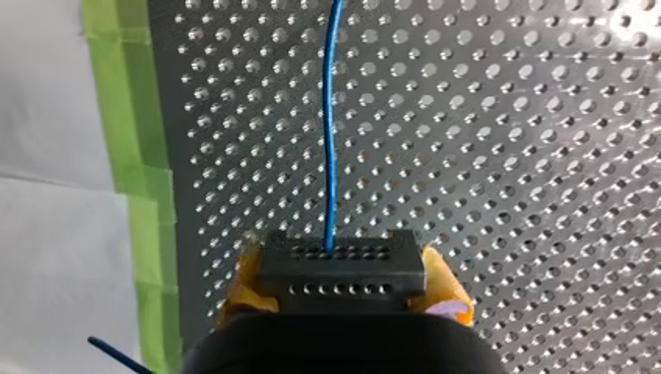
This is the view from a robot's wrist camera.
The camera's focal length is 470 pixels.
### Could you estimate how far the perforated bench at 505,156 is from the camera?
I'd say 0.32 m.

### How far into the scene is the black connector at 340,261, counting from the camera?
Estimated at 0.12 m.

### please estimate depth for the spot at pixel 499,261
About 0.35 m.

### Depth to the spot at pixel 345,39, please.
It's roughly 0.31 m from the lens.

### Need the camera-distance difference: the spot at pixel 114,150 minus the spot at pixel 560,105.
The spot at pixel 114,150 is 0.07 m farther back.

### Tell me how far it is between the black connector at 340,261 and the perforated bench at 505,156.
I'd say 0.24 m.

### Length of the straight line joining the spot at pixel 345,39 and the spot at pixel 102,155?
Approximately 0.21 m.

